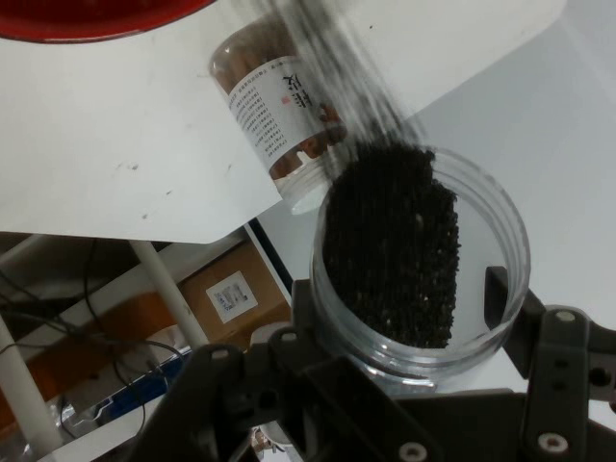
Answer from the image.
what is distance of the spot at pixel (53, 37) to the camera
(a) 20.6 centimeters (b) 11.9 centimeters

(a) 20.6 centimeters

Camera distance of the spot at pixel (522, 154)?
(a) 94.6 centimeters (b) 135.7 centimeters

(a) 94.6 centimeters

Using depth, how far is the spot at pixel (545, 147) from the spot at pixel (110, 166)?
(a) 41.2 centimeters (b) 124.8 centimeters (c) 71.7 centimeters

(c) 71.7 centimeters

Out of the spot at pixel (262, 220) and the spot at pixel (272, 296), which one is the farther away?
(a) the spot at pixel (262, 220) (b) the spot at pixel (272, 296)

(b) the spot at pixel (272, 296)

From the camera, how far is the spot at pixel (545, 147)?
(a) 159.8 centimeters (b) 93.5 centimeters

(b) 93.5 centimeters

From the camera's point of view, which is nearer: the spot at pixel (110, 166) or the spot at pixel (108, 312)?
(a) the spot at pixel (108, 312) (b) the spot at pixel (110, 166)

(b) the spot at pixel (110, 166)

